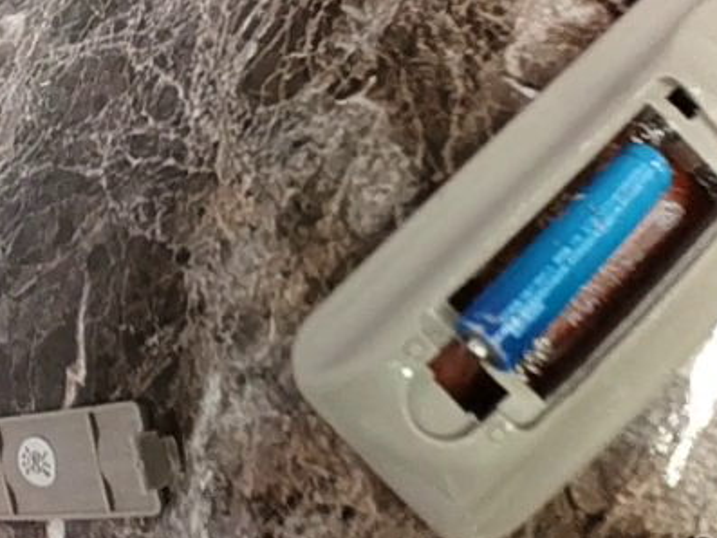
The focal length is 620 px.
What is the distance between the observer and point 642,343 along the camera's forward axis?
0.086 meters

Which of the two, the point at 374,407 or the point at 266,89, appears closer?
the point at 374,407

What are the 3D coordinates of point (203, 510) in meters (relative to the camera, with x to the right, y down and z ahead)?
(-0.032, 0.049, 0.117)

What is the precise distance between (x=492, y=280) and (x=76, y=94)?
0.335 ft

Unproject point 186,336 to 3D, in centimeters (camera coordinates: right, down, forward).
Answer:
(-3.4, 1.3, 12.0)

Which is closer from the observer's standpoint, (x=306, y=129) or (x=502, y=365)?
(x=502, y=365)

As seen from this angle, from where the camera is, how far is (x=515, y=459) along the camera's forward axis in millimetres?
88

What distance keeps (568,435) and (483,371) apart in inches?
0.66

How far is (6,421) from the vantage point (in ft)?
0.406

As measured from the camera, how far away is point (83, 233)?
0.126 metres

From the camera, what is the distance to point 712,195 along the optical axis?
3.56 inches

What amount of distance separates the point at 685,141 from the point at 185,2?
0.348ft

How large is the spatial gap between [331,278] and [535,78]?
5.5 cm

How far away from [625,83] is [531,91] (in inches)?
0.98

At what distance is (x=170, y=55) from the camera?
12.6 centimetres

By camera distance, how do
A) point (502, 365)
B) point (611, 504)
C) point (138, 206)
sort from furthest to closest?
1. point (138, 206)
2. point (611, 504)
3. point (502, 365)

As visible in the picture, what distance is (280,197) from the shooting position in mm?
119

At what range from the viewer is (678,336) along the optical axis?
86 mm

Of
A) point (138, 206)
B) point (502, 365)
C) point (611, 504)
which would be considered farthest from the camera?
point (138, 206)

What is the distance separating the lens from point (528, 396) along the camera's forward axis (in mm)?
88

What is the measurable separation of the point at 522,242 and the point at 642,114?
0.028 meters

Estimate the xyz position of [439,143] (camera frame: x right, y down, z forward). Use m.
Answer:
(0.015, -0.024, 0.114)

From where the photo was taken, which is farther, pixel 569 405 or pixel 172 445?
pixel 172 445
